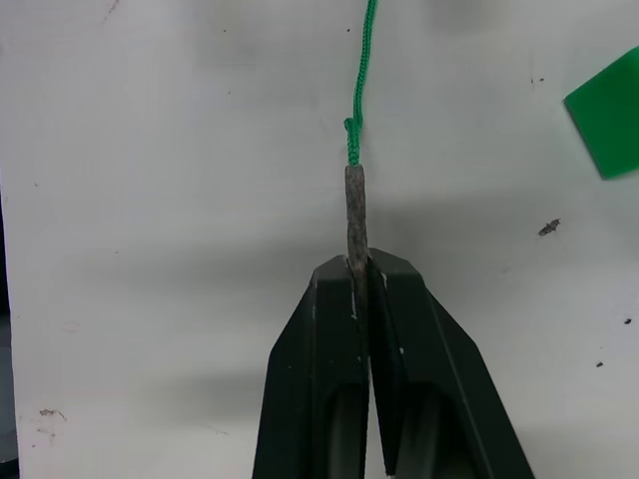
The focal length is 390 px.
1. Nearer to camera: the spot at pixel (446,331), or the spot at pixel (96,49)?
the spot at pixel (446,331)
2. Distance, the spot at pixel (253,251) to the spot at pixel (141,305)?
about 0.037m
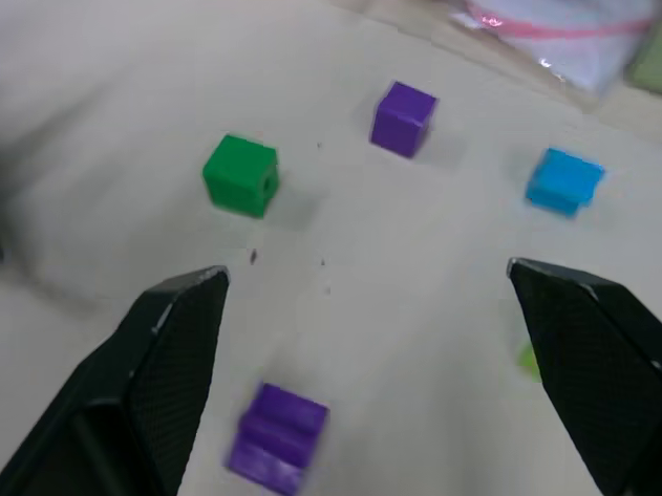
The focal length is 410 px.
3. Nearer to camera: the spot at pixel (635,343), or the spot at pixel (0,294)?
the spot at pixel (635,343)
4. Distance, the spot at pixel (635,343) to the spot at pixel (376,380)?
about 0.128m
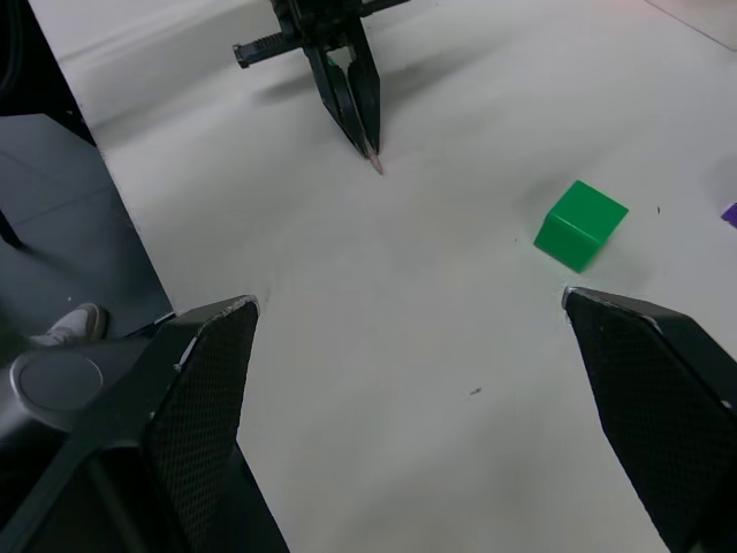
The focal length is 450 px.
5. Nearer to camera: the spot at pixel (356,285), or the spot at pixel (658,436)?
the spot at pixel (658,436)
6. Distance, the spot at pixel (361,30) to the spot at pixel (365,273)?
about 0.147m
